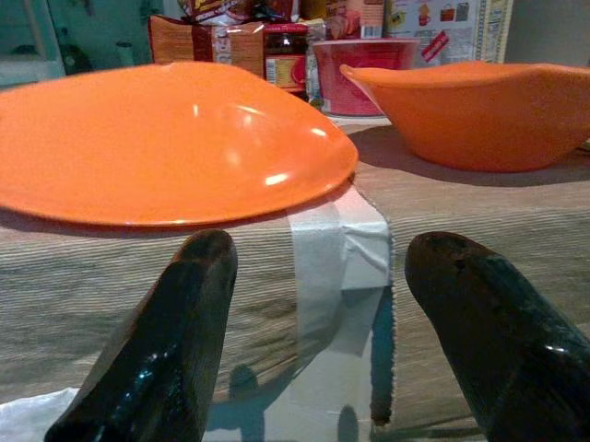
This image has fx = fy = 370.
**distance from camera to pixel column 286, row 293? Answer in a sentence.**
Relative to the camera, pixel column 286, row 293 sits at a depth of 17.9 centimeters.

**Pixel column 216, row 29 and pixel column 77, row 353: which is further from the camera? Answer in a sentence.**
Checking pixel column 216, row 29 against pixel column 77, row 353, the farther from the camera turns out to be pixel column 216, row 29.

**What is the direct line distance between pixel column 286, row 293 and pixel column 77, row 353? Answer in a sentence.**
The estimated distance from pixel column 77, row 353 to pixel column 286, row 293 is 10.7 centimeters.

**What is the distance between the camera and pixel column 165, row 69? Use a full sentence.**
The distance from the camera to pixel column 165, row 69 comes out to 24.6 centimeters.

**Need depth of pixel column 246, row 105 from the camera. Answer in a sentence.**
In this image, the depth of pixel column 246, row 105 is roughly 23.5 centimeters.

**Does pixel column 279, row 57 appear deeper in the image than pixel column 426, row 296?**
Yep

